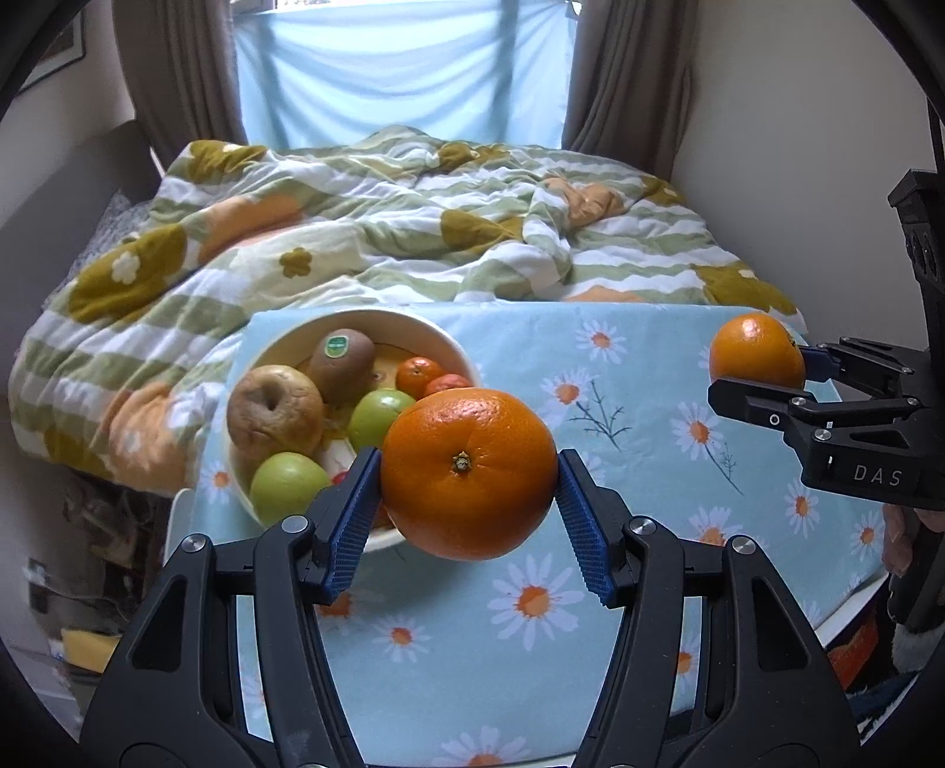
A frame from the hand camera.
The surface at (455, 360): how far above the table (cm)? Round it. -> 3cm.
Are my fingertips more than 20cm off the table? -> No.
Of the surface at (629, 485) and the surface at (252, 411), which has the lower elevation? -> The surface at (629, 485).
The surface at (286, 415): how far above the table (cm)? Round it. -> 6cm.
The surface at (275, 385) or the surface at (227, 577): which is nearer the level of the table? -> The surface at (275, 385).
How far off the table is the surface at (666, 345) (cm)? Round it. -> 0cm.
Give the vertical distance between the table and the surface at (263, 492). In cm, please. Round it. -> 6cm.
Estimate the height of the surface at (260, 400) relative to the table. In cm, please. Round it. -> 6cm.
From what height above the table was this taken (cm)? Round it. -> 25cm.
